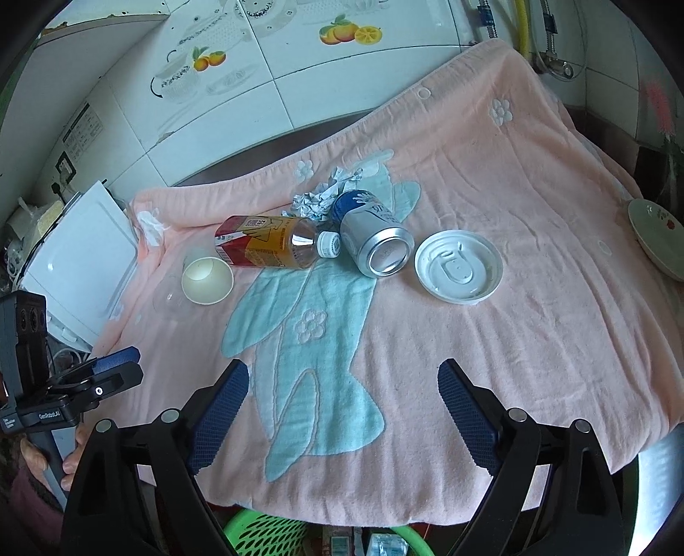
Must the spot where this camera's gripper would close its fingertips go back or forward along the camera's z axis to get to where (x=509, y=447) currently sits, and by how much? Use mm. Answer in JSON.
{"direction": "back", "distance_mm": 73}

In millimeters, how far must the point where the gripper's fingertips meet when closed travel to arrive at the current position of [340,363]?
116

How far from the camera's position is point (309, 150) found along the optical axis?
41.6 centimetres

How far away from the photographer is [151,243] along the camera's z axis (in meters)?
0.47

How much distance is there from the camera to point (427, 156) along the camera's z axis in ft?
1.28

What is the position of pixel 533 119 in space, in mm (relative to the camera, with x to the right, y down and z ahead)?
(293, -261, 254)

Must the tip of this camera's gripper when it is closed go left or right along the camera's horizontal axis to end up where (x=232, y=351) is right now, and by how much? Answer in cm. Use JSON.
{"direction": "left", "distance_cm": 12.8}

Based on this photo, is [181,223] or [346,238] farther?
[181,223]

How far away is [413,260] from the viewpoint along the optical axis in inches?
11.48

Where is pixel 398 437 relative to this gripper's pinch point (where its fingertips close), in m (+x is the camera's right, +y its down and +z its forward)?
(0.044, 0.080, 0.054)

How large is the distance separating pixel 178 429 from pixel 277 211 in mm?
431

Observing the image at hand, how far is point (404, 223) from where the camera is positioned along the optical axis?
1.105ft

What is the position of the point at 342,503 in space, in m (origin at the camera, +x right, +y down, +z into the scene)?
(0.001, 0.159, 0.149)

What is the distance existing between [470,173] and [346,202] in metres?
0.23

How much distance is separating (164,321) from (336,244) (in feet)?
1.00

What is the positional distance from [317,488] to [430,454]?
9.1 cm

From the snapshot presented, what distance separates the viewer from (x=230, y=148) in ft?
1.41

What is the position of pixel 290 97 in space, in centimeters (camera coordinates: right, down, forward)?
(-8.9, -33.6, 36.0)

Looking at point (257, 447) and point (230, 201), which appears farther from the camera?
point (230, 201)

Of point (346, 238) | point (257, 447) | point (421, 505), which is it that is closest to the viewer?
point (421, 505)

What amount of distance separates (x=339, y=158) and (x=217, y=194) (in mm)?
253

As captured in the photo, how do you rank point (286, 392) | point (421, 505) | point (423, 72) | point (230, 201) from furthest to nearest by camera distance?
point (230, 201)
point (423, 72)
point (286, 392)
point (421, 505)

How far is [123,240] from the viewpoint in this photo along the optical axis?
1.423ft

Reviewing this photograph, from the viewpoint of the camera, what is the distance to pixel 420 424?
185mm

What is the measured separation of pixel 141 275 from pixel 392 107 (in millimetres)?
574

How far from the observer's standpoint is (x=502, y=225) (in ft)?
0.93

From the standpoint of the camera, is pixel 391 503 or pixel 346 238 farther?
pixel 346 238
